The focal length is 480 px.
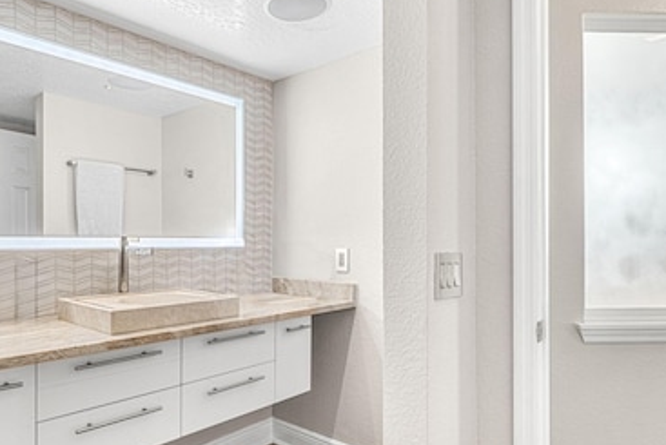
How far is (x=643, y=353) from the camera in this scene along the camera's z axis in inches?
75.5

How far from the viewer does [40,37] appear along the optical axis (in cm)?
173

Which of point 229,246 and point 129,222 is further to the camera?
point 229,246

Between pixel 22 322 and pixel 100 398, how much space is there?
18.8 inches

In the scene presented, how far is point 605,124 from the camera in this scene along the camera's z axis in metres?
2.00

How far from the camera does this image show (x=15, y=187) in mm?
1642

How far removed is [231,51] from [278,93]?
45 centimetres

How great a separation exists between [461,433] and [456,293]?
0.40 metres

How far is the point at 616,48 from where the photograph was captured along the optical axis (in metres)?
2.02

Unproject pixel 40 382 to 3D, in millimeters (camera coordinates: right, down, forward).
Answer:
(-848, 464, 1267)

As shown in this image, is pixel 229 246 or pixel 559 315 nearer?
pixel 559 315

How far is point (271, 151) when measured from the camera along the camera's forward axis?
107 inches

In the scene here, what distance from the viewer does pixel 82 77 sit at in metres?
1.87

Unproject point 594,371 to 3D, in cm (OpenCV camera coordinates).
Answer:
(92, 54, 190)

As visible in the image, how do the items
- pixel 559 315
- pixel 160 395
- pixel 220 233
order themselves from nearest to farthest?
pixel 160 395, pixel 559 315, pixel 220 233

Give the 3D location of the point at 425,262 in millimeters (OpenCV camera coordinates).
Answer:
(219, 104, 1261)

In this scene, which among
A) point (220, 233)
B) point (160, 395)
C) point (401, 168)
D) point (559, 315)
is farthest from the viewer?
point (220, 233)

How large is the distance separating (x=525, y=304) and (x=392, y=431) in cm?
51

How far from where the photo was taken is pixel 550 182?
1.90 m

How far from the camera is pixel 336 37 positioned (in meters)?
2.25

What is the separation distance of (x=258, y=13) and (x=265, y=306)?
125 centimetres

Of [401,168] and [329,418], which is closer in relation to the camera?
[401,168]

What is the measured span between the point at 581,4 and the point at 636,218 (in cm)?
80
